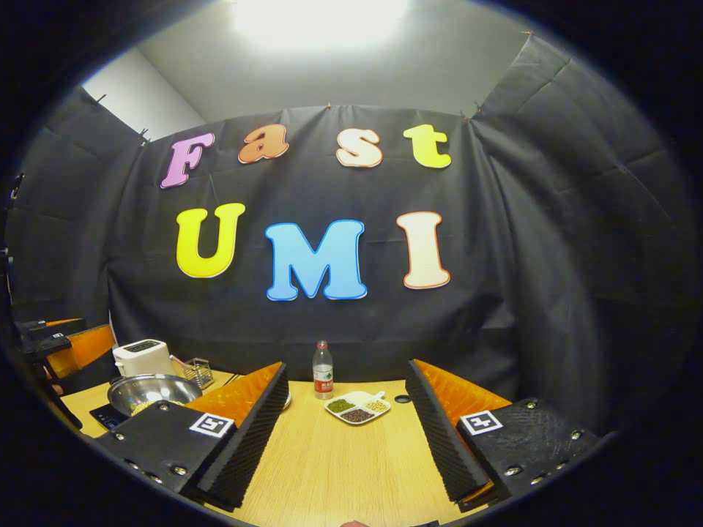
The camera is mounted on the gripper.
**Question:** What's the depth of point 470,166 in this frame? Reply in plain English.
**Answer:** 85 centimetres from the camera.

**Question:** Depth to point 313,300, please. Reply in plain English.
**Answer:** 78 centimetres.

**Question:** depth of point 222,143
Reply in plain English.
**Answer:** Maybe 85 centimetres.

**Question:** Please compare point 203,122 and point 174,238 and say which is nearer to the camera. Reply in plain English.
**Answer:** Point 174,238.

